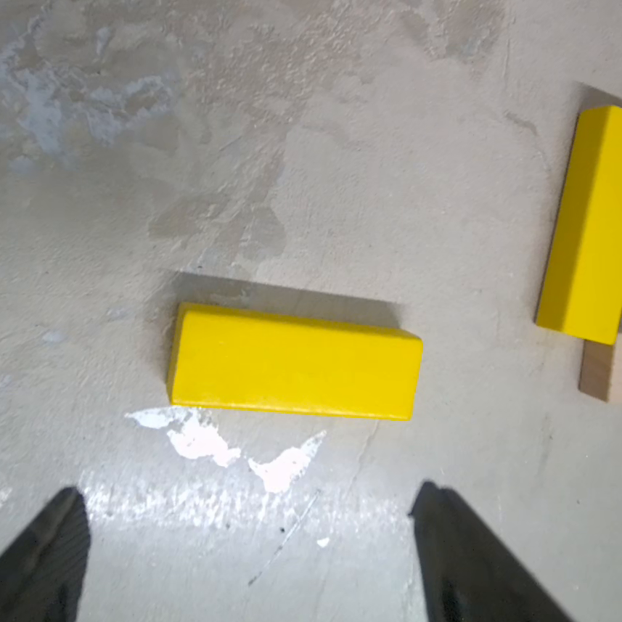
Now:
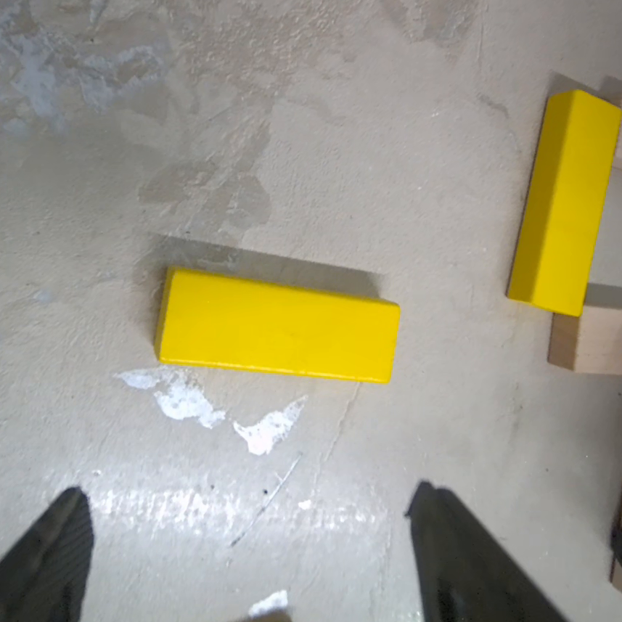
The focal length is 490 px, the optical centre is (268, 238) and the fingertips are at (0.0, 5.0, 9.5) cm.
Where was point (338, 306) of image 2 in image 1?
[357, 340]
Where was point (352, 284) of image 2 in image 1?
[371, 315]
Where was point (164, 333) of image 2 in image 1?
[176, 372]
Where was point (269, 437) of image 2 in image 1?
[286, 474]
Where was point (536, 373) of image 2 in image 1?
[567, 402]
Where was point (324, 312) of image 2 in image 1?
[341, 347]
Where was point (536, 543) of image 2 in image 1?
[566, 576]
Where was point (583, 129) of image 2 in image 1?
[618, 147]
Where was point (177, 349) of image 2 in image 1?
[190, 389]
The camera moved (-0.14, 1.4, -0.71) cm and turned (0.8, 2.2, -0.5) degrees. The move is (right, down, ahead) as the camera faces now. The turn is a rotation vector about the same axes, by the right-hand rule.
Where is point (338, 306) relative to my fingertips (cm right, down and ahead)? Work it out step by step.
In image 1: (357, 340)
Lens distortion: small
Without the rotation = (357, 340) rotated by (-0.8, -2.2, 0.5) degrees = (337, 347)
Disparity in y = 347 - 306 = 41 px
Pixels from centre = 347 - 238 = 109 px
Depth = (focal length · move down - pixels from centre · move ahead) / disparity = (490 · 1.4 - 109 · (-0.71)) / 41 = (686 - (-77.39)) / 41 = 763.39 / 41 = 18.6 cm
Right of the camera ≈ 2.7 cm
Down from the camera ≈ 2.4 cm
Offset = (right, down, depth) - fingertips = (2.7, 2.4, 18.6) - (0.0, 5.0, 9.5) = (2.7, -2.6, 9.1) cm
Between the fingers? no
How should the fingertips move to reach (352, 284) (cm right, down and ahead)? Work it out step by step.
In image 1: (371, 315)
Lens distortion: small
Without the rotation = (371, 315) rotated by (-0.8, -2.2, 0.5) degrees = (351, 322)
Disparity in y = 322 - 284 = 38 px
Pixels from centre = 322 - 238 = 84 px
Depth = (focal length · move down - pixels from centre · move ahead) / disparity = (490 · 1.4 - 84 · (-0.71)) / 38 = (686 - (-59.64)) / 38 = 745.64 / 38 = 19.6 cm
Right of the camera = (x - centre x) · depth / focal length = (352 - 268) · 19.6 / 490 = 3.4 cm
Down from the camera = (y - centre y) · depth / focal length = (284 - 238) · 19.6 / 490 = 1.8 cm
Offset = (right, down, depth) - fingertips = (3.4, 1.8, 19.6) - (0.0, 5.0, 9.5) = (3.4, -3.2, 10.1) cm
Between the fingers? no
